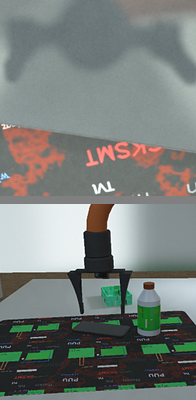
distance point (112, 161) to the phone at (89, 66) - 2.3 inches
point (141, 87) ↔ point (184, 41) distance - 1.1 inches
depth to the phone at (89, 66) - 5.5 inches
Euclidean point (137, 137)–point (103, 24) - 2.3 inches
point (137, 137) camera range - 6.1 inches
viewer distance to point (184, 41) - 5.4 inches
